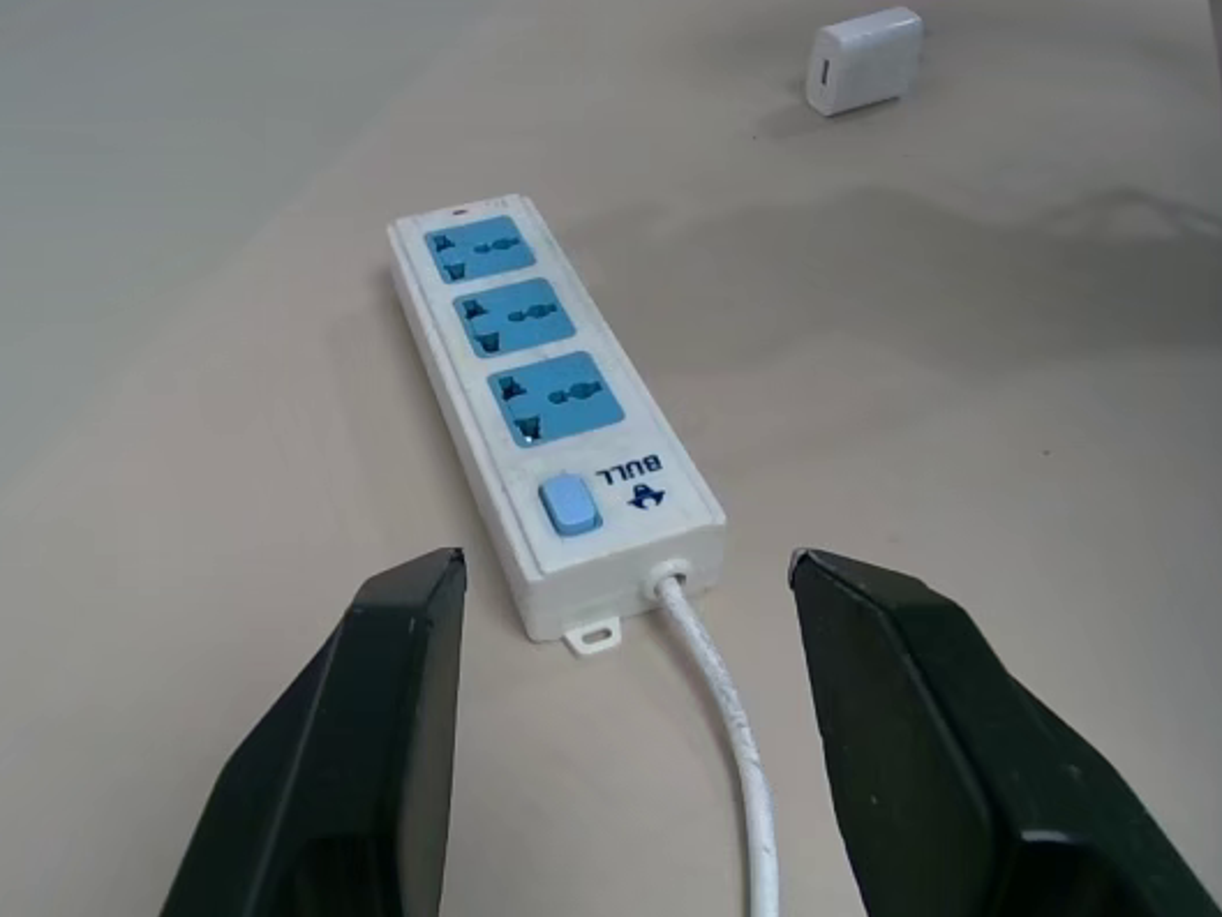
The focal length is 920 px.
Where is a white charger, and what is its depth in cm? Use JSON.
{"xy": [862, 61], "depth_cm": 39.1}
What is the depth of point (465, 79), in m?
0.432
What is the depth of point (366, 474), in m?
0.276
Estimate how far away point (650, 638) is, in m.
0.237
